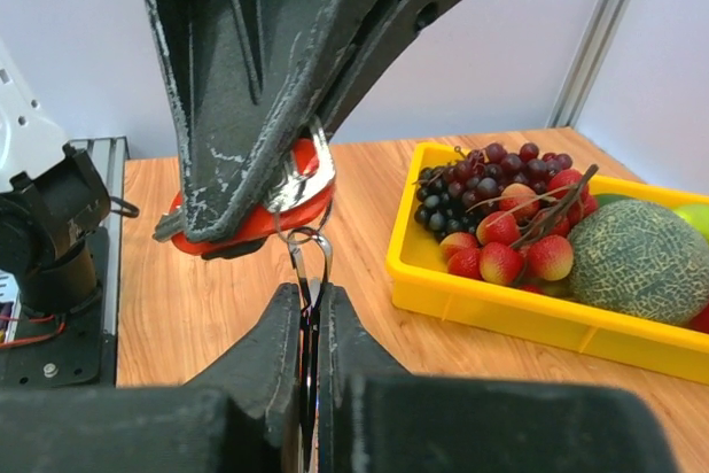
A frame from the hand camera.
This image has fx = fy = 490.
Input: What's the lateral misalignment of the yellow fruit tray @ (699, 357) relative to the jaws (metres)? Just the number. Count right as positive.
Output: 0.331
Input: How far must I push the gripper forward so the fingertips line up with the yellow fruit tray (metres)? Just the number.
Output: 0.105
